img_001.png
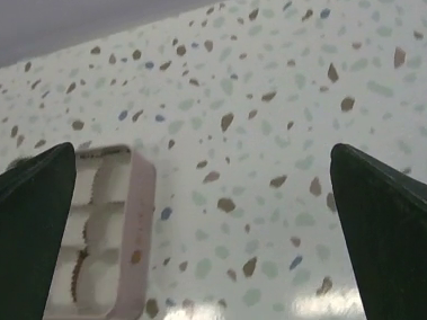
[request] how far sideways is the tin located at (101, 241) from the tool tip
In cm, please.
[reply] 11.2 cm to the left.
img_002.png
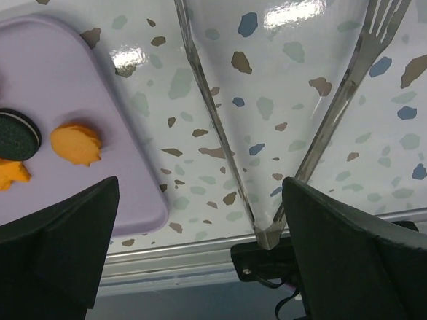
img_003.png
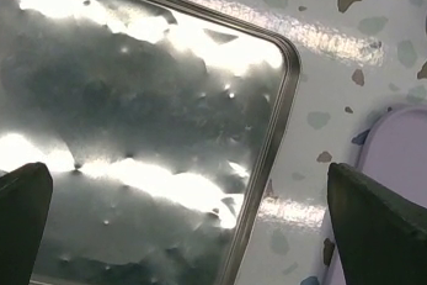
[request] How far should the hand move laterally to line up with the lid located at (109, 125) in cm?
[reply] 5.1 cm to the left.
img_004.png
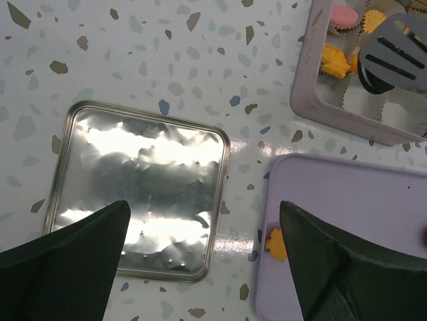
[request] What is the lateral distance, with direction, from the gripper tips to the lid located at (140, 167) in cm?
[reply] 8.1 cm to the left.
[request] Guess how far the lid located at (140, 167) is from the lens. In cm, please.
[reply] 30.2 cm.
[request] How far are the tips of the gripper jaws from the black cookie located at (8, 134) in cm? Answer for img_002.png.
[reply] 17.3 cm.
